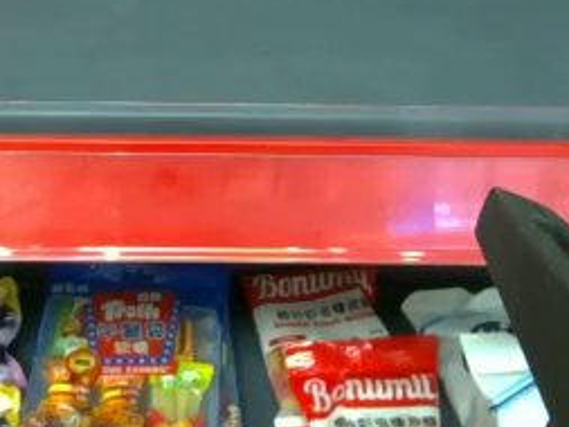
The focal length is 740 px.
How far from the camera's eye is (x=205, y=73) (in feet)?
0.804

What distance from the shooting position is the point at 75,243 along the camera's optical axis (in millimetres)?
218

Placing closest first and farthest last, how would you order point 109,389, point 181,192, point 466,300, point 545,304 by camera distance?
point 545,304 → point 181,192 → point 109,389 → point 466,300

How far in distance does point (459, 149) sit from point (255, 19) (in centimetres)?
9.4

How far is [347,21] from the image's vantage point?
287 millimetres

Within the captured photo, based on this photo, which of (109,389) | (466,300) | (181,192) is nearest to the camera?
(181,192)

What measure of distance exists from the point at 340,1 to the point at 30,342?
0.417 m

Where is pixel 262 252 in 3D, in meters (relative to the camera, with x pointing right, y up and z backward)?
(-0.008, -0.012, -0.232)

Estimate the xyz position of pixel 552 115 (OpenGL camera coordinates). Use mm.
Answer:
(80, 30, -246)

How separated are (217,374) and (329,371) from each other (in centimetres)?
8.9

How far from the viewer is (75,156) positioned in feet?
0.689

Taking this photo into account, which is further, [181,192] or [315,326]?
[315,326]

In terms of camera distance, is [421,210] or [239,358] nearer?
[421,210]

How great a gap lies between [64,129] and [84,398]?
374 mm

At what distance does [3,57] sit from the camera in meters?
0.237

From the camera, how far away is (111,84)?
233mm

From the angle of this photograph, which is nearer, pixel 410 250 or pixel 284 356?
pixel 410 250

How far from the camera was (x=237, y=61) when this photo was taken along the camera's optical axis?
0.834ft

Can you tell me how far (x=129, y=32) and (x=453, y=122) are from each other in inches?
4.52

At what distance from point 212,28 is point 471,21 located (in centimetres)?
9.9

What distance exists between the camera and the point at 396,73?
0.261m

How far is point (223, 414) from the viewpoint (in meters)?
0.562

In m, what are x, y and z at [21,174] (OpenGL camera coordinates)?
(-0.078, 0.012, -0.209)
